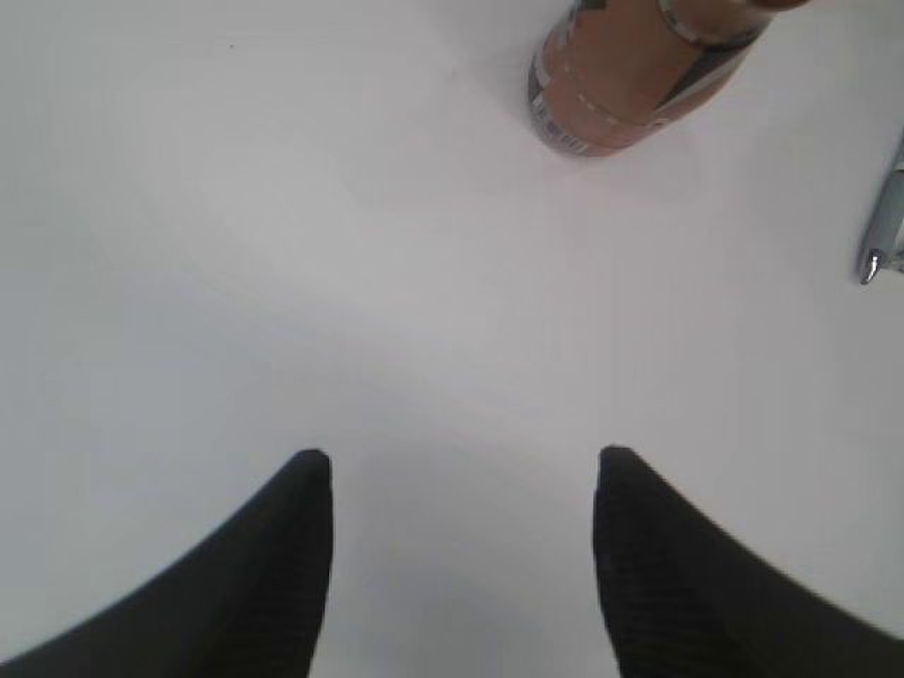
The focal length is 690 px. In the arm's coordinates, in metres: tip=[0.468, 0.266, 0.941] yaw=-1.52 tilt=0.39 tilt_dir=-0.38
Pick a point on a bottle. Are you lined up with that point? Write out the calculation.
Bottle: at (623, 67)
Going straight down, the gripper lands at: (389, 388)
Offset right in the picture ≈ 0.065 m
Offset up in the picture ≈ 0.109 m
Picture right, in the arm's axes = (cos(yaw), sin(yaw)) = (cos(-1.52), sin(-1.52)) = (0.051, -0.999)
Picture up, in the arm's axes = (-sin(yaw), cos(yaw)) = (0.999, 0.051)
Move = offset right × picture right + offset up × picture up = 0.065 × (0.051, -0.999) + 0.109 × (0.999, 0.051) = (0.112, -0.059) m
Goal = tip + move = (0.468, 0.266) + (0.112, -0.059) = (0.580, 0.207) m
Length of the move = √(0.112² + (-0.059)²) = 0.127 m
Lined up (within 0.02 m)? 0.127 ≥ 0.02, so no
